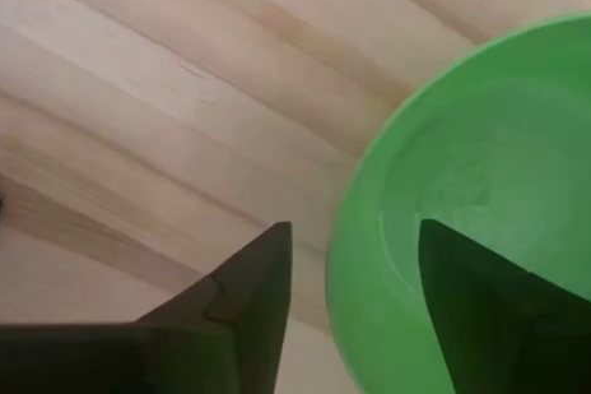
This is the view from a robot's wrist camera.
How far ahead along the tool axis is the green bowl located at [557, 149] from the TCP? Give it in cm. About 3.4cm
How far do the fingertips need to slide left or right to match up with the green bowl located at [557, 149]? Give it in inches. Right by 2.7in
